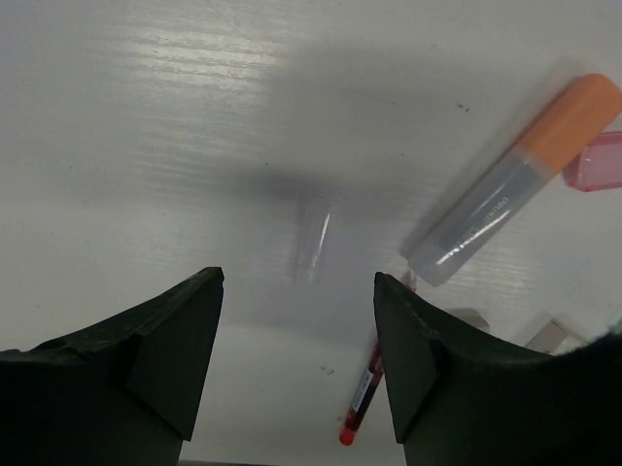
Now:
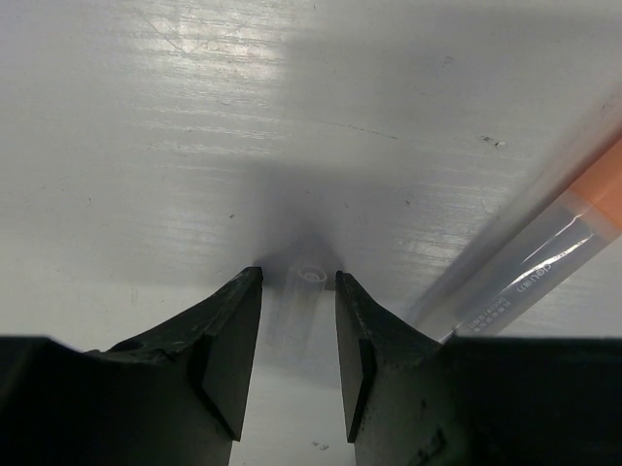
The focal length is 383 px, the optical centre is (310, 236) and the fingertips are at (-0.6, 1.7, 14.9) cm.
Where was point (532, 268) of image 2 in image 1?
[494, 203]
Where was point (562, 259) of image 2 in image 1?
[515, 195]
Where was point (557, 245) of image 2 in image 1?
[511, 185]
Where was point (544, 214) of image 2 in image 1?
[502, 162]
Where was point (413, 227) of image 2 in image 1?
[403, 175]
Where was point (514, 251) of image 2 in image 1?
[480, 192]
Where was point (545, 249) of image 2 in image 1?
[503, 188]
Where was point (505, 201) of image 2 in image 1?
[473, 155]
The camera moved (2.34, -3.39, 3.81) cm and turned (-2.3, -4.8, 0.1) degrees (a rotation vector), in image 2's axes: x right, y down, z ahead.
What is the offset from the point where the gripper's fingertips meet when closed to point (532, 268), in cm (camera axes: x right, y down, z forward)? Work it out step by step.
In image 1: (494, 203)
Lens distortion: small
Corrected for the turn = (494, 203) rotated by (2.3, 4.8, -0.1) degrees = (536, 185)
Shift in y = 185 - 268 = -83 px
Pixels from centre = 185 - 236 = -51 px
Depth = (focal length × move down - pixels from centre × move ahead) / shift = (383 × (-3.39) - (-51) × 3.81) / (-83) = (-1298.37 - (-194.31)) / (-83) = -1104.06 / (-83) = 13.3 cm
Right of the camera = (x - centre x) × depth / focal length = (532 - 310) × 13.3 / 383 = 7.7 cm
Down from the camera = (y - centre y) × depth / focal length = (268 - 236) × 13.3 / 383 = 1.1 cm
From the fingertips = (right, down, depth) - fingertips = (7.7, 1.1, 13.3) - (-0.6, 1.7, 14.9) = (8.3, -0.6, -1.6) cm
Would closing now pinch that exact spot? no
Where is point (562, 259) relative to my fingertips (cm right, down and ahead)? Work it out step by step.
In image 1: (515, 195)
Lens distortion: small
Corrected for the turn = (515, 195) rotated by (2.3, 4.8, -0.1) degrees = (559, 176)
Shift in y = 176 - 259 = -83 px
Pixels from centre = 176 - 236 = -60 px
Depth = (focal length × move down - pixels from centre × move ahead) / shift = (383 × (-3.39) - (-60) × 3.81) / (-83) = (-1298.37 - (-228.6)) / (-83) = -1069.77 / (-83) = 12.9 cm
Right of the camera = (x - centre x) × depth / focal length = (562 - 310) × 12.9 / 383 = 8.5 cm
Down from the camera = (y - centre y) × depth / focal length = (259 - 236) × 12.9 / 383 = 0.8 cm
From the fingertips = (right, down, depth) - fingertips = (8.5, 0.8, 12.9) - (-0.6, 1.7, 14.9) = (9.1, -0.9, -2.0) cm
Would closing now pinch that exact spot? no
